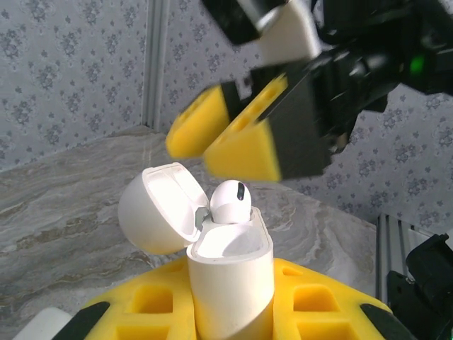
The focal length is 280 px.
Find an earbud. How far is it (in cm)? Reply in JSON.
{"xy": [230, 205], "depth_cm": 9.0}
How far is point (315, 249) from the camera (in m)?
0.533
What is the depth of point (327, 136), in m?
0.167
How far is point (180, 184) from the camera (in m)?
0.082
